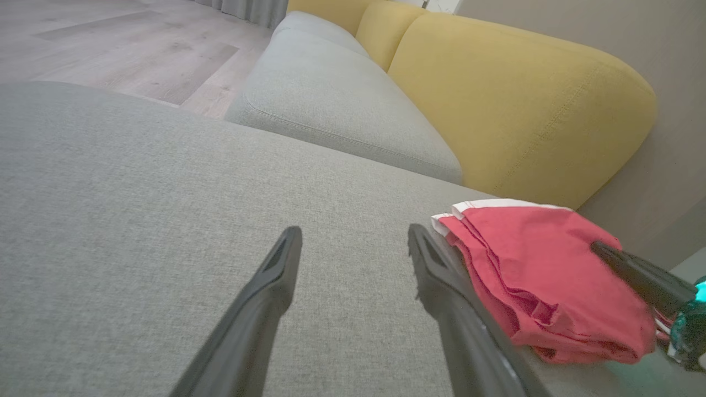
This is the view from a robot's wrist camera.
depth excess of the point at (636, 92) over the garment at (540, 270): 11.4 inches
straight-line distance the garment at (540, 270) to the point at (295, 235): 9.0 inches
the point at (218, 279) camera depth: 6.6 inches
